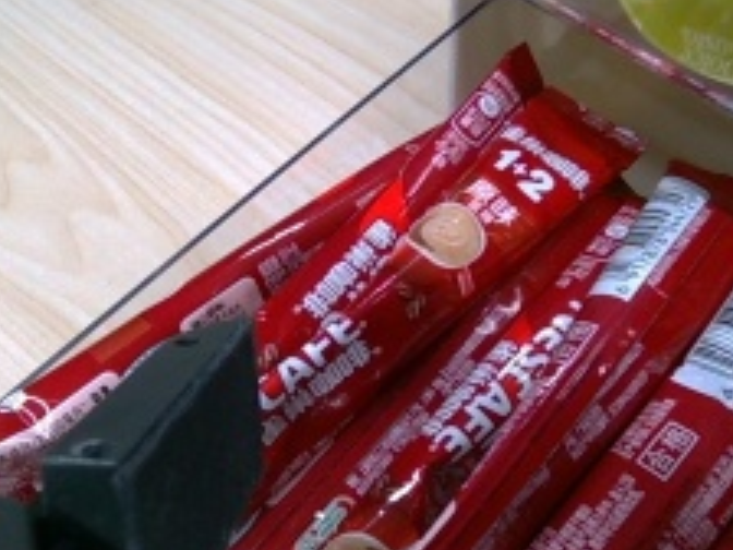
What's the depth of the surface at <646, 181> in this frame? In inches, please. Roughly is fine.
6 inches
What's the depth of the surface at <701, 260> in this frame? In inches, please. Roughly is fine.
5 inches
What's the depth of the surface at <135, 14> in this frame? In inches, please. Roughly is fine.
12 inches
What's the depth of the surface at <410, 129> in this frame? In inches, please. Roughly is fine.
10 inches
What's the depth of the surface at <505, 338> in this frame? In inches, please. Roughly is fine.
5 inches
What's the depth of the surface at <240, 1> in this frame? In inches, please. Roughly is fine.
13 inches
